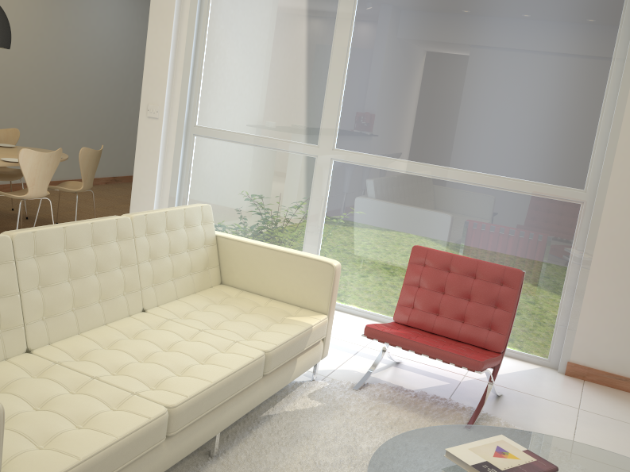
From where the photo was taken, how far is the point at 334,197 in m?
5.59

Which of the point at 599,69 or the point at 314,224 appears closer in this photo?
the point at 599,69

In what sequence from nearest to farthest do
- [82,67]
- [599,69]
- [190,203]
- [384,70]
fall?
[599,69], [384,70], [190,203], [82,67]

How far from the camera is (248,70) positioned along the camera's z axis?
226 inches

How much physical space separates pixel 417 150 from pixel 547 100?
0.96 meters

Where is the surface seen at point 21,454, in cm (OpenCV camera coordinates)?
(-91, 68, 215)

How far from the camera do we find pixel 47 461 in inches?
84.0

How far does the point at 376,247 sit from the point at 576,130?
165 centimetres

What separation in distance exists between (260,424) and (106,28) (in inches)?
298

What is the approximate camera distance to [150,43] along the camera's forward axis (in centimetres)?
591

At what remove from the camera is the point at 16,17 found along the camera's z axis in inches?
318

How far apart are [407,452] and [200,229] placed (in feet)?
6.52

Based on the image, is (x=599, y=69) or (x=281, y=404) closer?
(x=281, y=404)

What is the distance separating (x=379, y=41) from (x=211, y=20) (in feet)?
4.90

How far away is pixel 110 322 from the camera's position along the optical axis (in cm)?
335

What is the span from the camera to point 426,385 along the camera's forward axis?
441 centimetres

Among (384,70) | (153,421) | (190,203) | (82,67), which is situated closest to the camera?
(153,421)

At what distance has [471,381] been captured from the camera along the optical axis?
15.1 feet

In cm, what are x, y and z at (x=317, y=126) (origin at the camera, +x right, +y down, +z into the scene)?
(2, -87, 557)

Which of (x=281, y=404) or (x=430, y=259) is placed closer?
(x=281, y=404)

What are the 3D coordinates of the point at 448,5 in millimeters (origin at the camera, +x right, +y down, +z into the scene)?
(954, -1651, 5058)

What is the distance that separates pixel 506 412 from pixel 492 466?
1752 millimetres

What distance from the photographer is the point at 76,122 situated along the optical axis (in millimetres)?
9376
